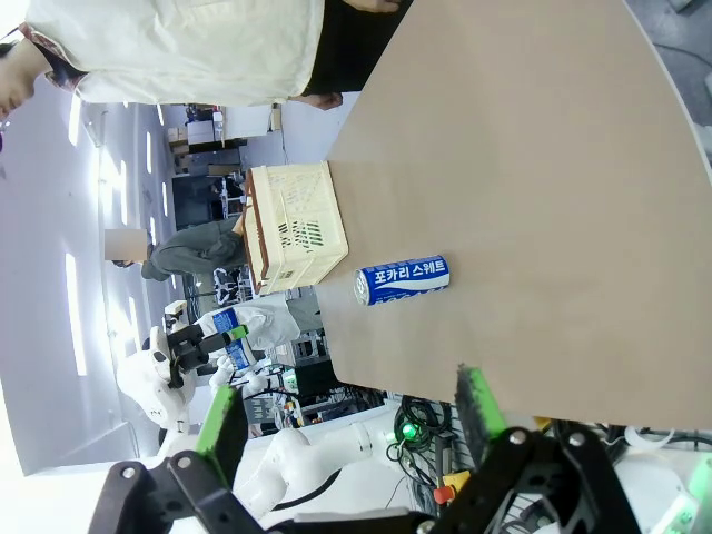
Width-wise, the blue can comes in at 0.05 m.
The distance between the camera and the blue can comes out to 0.54 m.
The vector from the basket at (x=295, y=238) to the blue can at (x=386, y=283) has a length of 0.43 m.
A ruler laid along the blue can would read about 0.14 m.
